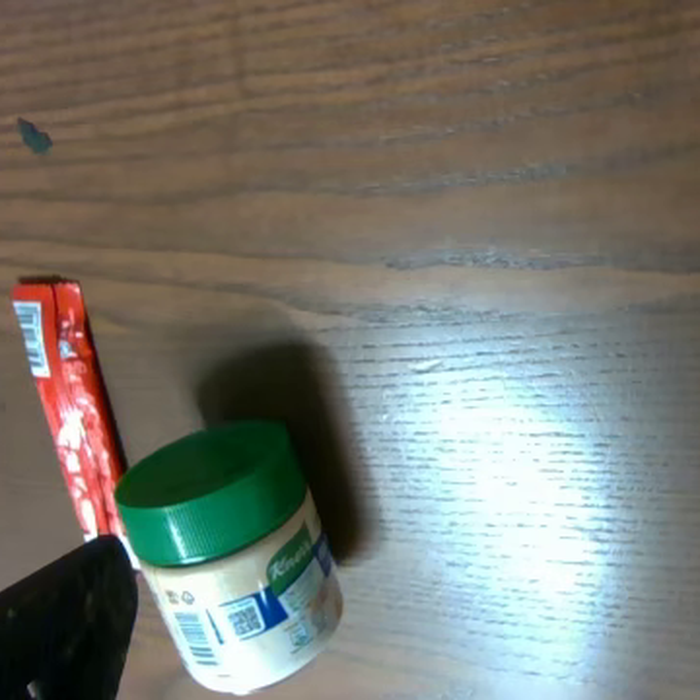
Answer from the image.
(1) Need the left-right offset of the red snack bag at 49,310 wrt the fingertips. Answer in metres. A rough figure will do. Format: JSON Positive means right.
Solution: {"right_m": -0.17}
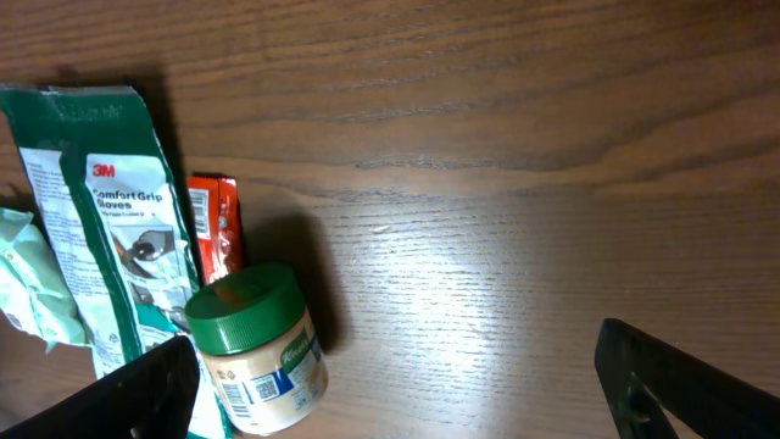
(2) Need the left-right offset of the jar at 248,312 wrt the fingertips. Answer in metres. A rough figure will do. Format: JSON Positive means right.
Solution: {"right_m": -0.07}
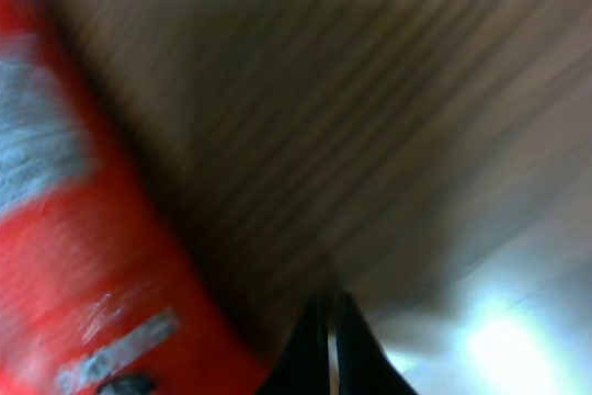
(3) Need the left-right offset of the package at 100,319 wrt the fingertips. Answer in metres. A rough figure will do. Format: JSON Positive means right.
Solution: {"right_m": -0.06}
